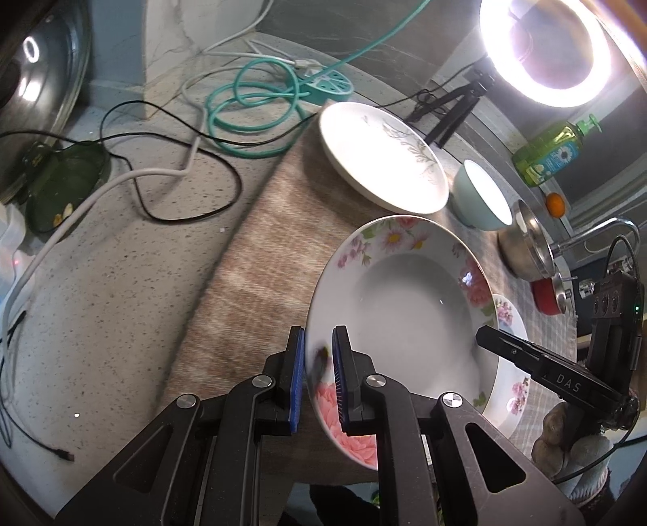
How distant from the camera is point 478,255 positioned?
304 millimetres

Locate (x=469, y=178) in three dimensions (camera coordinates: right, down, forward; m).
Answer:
(0.193, -0.116, 0.262)

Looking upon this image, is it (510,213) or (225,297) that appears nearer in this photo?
(225,297)

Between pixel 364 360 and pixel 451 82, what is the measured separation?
2.066ft

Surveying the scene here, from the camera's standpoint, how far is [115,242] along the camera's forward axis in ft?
0.581

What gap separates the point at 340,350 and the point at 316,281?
113 millimetres

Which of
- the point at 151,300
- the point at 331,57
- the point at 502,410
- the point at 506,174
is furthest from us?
the point at 506,174

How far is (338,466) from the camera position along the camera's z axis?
6.35 inches

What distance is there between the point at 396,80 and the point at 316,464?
0.586 metres

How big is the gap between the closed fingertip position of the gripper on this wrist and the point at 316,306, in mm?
17

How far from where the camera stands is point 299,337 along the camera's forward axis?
110 millimetres

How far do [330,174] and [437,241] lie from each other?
134mm

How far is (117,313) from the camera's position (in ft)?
0.529

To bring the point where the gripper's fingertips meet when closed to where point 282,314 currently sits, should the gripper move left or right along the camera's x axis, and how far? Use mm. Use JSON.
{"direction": "left", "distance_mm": 28}

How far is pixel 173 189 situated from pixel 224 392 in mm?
200

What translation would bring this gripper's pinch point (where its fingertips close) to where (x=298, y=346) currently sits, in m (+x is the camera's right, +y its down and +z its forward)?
(-0.009, -0.001, -0.026)

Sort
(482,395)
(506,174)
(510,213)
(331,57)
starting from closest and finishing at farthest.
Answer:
(482,395), (510,213), (331,57), (506,174)

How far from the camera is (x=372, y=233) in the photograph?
0.491 feet

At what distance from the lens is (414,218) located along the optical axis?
0.162 meters

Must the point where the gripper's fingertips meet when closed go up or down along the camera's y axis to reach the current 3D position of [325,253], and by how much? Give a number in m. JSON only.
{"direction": "up", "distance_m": 0.048}

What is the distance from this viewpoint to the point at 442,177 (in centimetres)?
28.8

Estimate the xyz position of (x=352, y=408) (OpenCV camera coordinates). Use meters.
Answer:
(0.010, 0.044, 0.069)

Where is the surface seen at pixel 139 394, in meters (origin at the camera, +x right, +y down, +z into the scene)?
(-0.149, 0.105, 0.147)

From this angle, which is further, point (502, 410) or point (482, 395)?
point (502, 410)

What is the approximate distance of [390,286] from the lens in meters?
0.167

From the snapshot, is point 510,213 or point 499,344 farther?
point 510,213

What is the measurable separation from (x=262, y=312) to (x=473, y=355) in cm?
17.9
